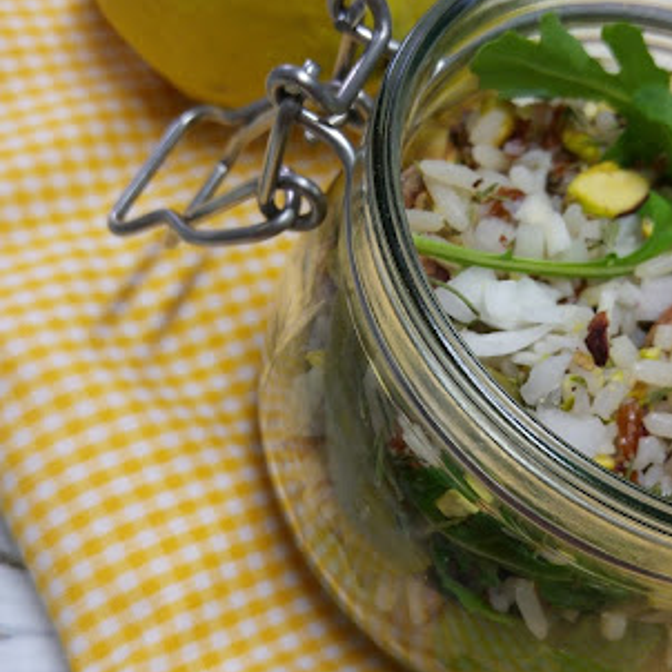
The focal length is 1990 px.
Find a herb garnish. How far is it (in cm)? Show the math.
Location: (633, 145)
Edge pixels: (557, 16), (624, 270)
Size in pixels = √((624 - 557)² + (270 - 16)²) = 263 px
Real size ≈ 4.0 cm
Depth = focal length · real size / size in pixels = 1990 · 4.0 / 263 = 30.3 cm
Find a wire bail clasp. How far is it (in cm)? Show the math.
Location: (277, 125)
Edge pixels: (121, 234), (390, 21)
Size in pixels = √((390 - 121)² + (234 - 21)²) = 343 px
Real size ≈ 5.2 cm
Depth = focal length · real size / size in pixels = 1990 · 5.2 / 343 = 30.2 cm
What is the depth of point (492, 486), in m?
0.268
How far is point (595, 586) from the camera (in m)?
0.274
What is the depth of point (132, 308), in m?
0.342
